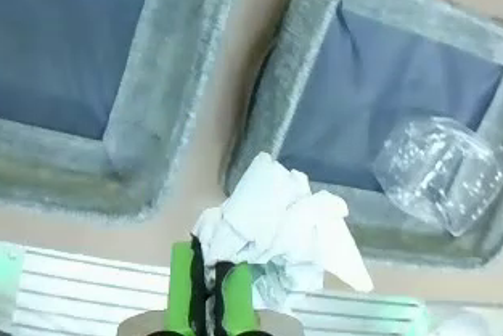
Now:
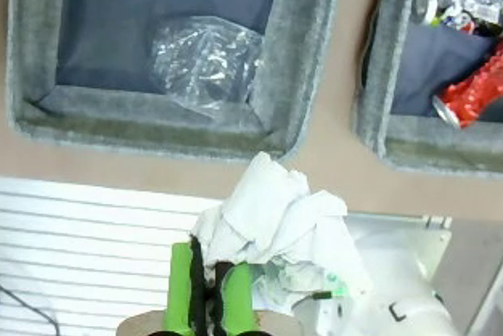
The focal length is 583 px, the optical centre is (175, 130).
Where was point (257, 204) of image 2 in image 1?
moved
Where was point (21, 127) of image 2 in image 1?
hidden
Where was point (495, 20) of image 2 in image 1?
out of view
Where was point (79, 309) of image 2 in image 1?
out of view
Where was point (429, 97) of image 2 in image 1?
out of view
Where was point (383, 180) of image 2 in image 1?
out of view
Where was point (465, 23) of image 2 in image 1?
out of view
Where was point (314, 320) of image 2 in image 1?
out of view
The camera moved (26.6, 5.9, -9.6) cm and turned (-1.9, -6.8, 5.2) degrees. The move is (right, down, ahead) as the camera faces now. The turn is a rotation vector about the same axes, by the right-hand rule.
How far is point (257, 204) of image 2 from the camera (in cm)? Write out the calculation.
Same point in image 1: it moved, so can't triangulate
Estimated depth ≈ 15.0 cm
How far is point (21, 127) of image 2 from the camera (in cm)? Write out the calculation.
Same point in image 1: hidden, so can't triangulate
Estimated depth ≈ 53.4 cm
